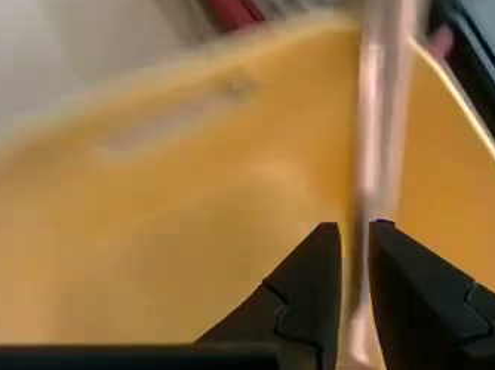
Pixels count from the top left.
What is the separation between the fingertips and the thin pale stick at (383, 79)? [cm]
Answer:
4.8
